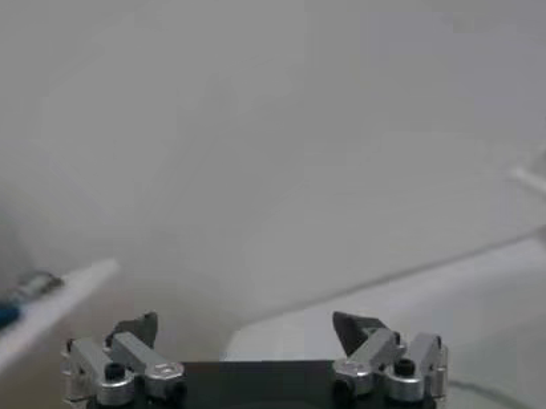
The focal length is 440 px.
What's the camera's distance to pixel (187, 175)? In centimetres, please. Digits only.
71.1
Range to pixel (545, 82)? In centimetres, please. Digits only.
63.8
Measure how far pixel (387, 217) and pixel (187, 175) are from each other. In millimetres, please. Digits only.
322
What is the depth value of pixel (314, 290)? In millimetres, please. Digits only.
734
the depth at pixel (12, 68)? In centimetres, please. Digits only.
69.6
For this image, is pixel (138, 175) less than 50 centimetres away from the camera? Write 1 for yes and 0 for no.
0
